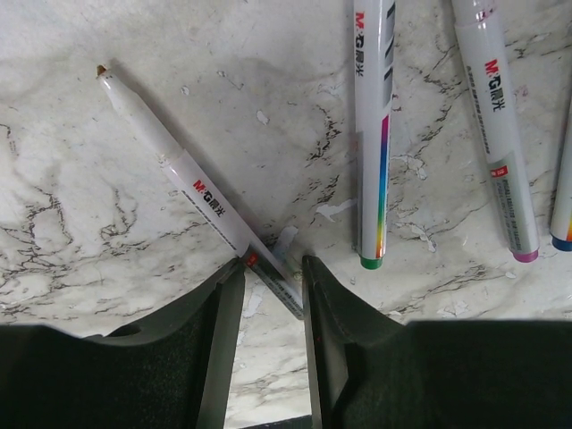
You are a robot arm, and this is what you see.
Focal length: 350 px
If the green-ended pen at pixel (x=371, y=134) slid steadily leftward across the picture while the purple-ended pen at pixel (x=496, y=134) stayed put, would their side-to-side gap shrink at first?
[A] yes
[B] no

[B] no

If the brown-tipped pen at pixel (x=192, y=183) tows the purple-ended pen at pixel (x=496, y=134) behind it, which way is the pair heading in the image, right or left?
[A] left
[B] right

[A] left

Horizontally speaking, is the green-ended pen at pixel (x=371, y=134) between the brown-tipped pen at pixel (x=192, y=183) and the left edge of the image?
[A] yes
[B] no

[B] no

